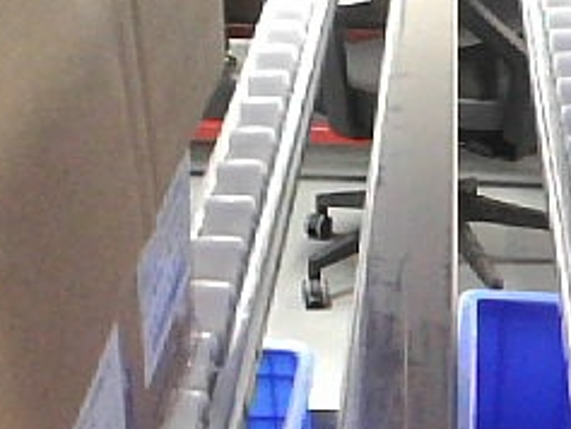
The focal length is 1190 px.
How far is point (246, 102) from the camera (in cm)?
66.3
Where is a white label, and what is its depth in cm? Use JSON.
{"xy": [162, 295], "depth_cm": 41.9}
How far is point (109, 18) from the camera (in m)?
0.289
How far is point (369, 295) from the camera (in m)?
0.469
